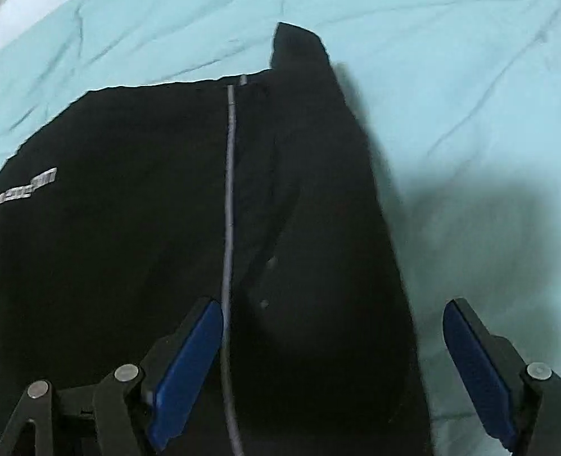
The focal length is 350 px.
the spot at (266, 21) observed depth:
28.0 centimeters
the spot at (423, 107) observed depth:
19.6 centimeters
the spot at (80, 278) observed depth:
16.0 centimeters
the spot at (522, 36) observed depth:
16.6 centimeters
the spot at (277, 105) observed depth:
20.5 centimeters
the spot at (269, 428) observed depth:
13.2 centimeters
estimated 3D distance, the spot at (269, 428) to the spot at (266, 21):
31.1 centimeters
